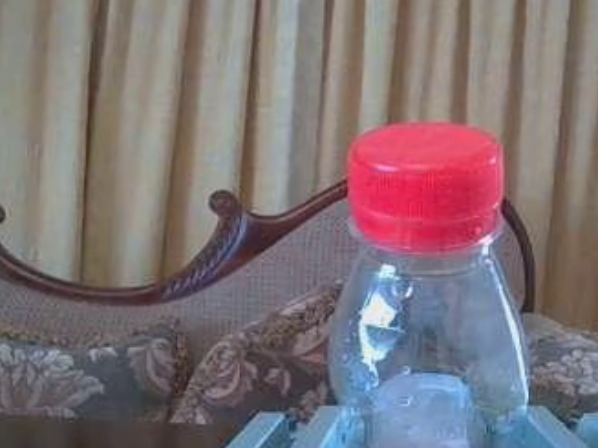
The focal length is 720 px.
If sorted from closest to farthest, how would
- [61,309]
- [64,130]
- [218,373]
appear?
[218,373], [61,309], [64,130]

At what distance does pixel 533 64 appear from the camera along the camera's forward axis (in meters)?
2.340

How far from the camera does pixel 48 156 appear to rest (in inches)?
91.89

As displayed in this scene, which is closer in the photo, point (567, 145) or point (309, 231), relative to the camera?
point (309, 231)

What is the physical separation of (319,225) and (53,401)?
2.352ft

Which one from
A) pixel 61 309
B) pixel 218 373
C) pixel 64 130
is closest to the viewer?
pixel 218 373

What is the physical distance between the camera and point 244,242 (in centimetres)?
183.6

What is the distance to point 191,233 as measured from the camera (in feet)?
7.748

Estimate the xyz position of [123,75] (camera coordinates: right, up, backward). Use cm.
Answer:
(-54.5, 46.7, -234.7)

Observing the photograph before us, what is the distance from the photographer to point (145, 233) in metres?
2.347

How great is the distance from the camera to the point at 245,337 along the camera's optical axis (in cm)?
158.0

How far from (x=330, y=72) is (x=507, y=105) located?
60.6 centimetres

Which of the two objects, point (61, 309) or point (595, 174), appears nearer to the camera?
point (61, 309)

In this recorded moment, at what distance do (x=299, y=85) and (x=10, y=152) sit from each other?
924 millimetres

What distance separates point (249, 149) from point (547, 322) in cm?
112.0

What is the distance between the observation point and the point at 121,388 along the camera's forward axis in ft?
5.156

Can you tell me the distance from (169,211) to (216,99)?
387 millimetres

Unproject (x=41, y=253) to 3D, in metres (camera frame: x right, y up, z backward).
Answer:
(-0.792, -0.092, -2.328)

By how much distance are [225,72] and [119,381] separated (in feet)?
3.640

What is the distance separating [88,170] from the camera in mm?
2329

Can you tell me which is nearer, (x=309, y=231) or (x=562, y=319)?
(x=309, y=231)

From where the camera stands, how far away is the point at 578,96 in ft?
7.694

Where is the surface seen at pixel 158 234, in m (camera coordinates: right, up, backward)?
(-0.439, -0.036, -2.346)
